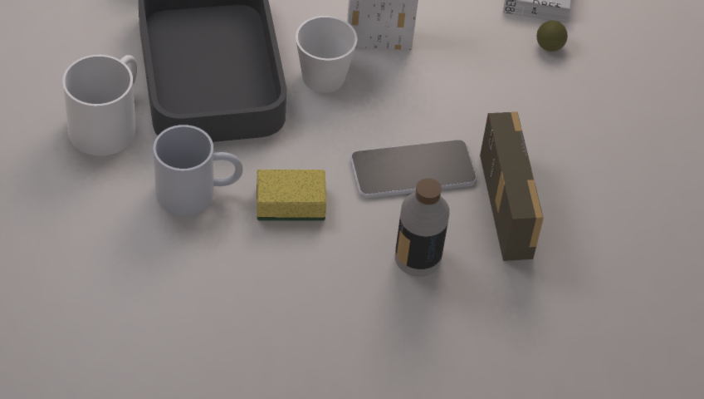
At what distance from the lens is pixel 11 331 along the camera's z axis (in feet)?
6.345

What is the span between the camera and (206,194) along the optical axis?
204.8cm

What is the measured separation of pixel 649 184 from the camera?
213.7 centimetres

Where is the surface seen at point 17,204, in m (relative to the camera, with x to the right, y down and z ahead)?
(-0.418, 0.006, 2.052)

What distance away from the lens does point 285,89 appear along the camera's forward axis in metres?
2.132

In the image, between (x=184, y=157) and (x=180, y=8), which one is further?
(x=180, y=8)

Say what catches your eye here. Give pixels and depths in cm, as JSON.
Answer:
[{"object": "phone", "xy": [412, 167], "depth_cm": 211.9}, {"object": "mug", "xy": [190, 182], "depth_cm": 201.0}]

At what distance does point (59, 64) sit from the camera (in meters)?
2.204

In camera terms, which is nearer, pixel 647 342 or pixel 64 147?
pixel 647 342

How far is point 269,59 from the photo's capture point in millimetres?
2228

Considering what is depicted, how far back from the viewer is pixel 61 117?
2.146m

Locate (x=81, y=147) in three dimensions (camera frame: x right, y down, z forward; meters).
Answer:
(-0.347, -0.067, 2.105)

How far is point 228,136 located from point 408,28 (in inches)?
11.68

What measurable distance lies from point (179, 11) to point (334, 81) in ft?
0.842

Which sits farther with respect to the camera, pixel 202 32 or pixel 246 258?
pixel 202 32

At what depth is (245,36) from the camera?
2.253 metres

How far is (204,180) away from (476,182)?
357mm

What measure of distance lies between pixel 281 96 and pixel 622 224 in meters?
0.467
